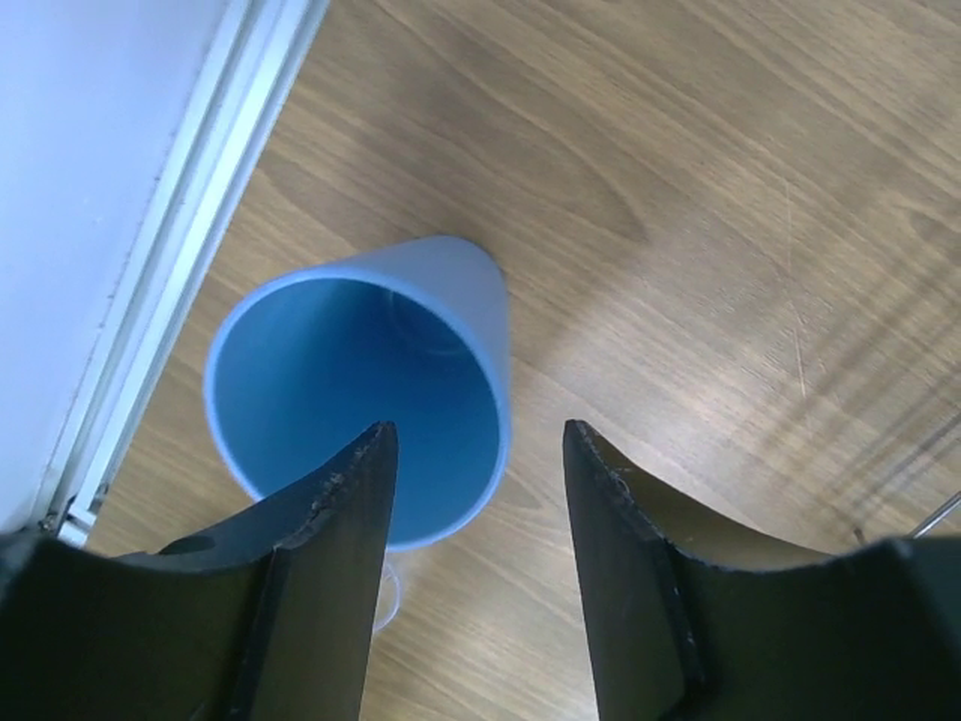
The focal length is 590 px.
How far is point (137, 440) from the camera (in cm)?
33.6
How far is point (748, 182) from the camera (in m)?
0.243
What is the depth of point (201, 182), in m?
0.275
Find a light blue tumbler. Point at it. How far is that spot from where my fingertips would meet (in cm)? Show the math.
Where the fingertips would meet: at (478, 434), depth: about 14.9 cm
Light blue tumbler: at (392, 334), depth: about 28.1 cm
Ahead = object depth - fingertip depth = 28.1 - 14.9 = 13.2 cm
Right of the fingertips: about -4.3 cm
Down from the fingertips: about -3.2 cm
Straight-line distance = sqrt(ahead^2 + right^2 + down^2) = sqrt(13.2^2 + (-4.3)^2 + (-3.2)^2) = 14.2 cm
